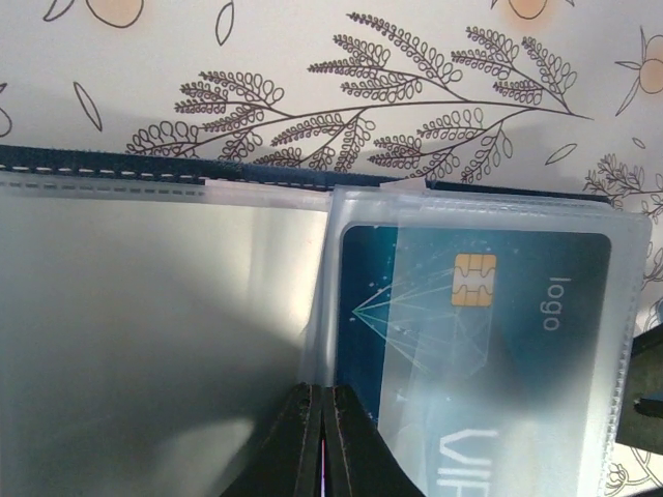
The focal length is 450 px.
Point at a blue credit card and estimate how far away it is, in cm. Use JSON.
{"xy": [472, 302], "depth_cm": 9.2}
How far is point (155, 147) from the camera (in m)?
0.08
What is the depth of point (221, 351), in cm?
8.9
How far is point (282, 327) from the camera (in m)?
0.09
